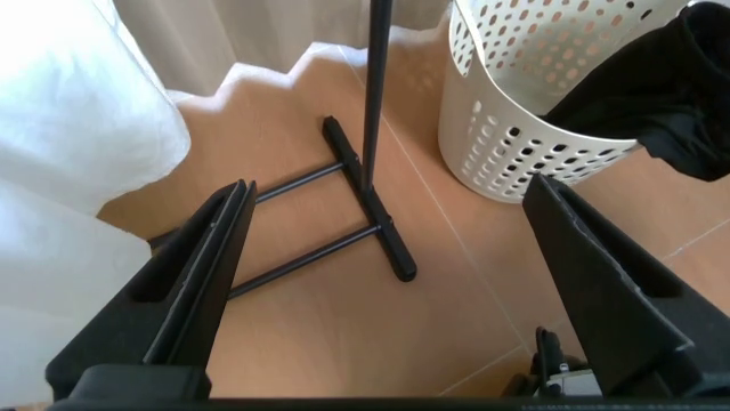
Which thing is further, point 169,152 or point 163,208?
point 163,208

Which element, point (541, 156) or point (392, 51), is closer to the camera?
point (541, 156)

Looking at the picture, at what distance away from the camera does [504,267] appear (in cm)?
78.1

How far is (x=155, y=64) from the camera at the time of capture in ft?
2.487

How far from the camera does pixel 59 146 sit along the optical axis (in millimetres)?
352

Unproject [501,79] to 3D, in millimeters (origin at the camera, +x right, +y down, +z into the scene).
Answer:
(339, -307, 905)

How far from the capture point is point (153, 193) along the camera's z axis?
32.51 inches

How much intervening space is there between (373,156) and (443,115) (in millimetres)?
196

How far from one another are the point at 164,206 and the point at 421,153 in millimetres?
589

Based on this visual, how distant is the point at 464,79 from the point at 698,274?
0.681m

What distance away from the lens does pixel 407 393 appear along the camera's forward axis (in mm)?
685

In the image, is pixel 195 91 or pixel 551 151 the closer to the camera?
pixel 551 151

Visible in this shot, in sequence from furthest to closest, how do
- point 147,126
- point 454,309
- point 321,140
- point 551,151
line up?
point 321,140 > point 454,309 > point 551,151 > point 147,126

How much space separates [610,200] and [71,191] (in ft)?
3.229

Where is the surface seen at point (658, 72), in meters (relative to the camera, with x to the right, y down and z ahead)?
(0.446, -0.200, 0.556)

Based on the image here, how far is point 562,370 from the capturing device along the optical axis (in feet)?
1.608

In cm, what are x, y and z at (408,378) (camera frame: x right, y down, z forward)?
(8.8, 32.3, 69.7)

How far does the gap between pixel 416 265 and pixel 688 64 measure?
1.761 ft

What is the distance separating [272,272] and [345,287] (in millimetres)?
149

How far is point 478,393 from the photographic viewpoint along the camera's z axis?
68.1cm

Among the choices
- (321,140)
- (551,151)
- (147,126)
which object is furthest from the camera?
(321,140)

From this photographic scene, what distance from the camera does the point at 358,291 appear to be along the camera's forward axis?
0.756 metres

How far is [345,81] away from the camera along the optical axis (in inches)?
37.91
